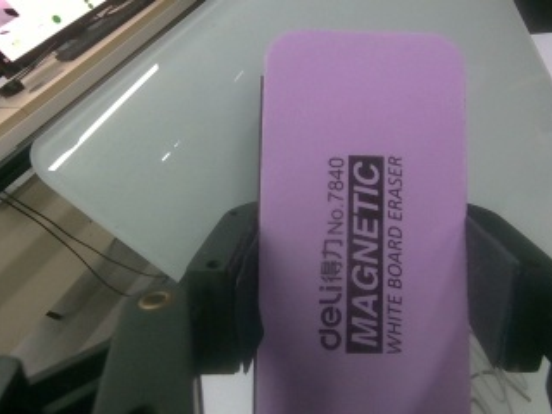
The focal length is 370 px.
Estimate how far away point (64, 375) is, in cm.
6.2
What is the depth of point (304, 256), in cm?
8.6
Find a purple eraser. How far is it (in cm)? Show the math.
Position in the image: (363, 354)
Opposite edges: (261, 222), (463, 222)
Apparent span = 463 - 261 = 202 px
Physical span ≈ 4.7 cm
Distance from the camera = focal length · physical span / apparent span = 370 · 4.7 / 202 = 8.6 cm
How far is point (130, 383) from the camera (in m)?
0.050
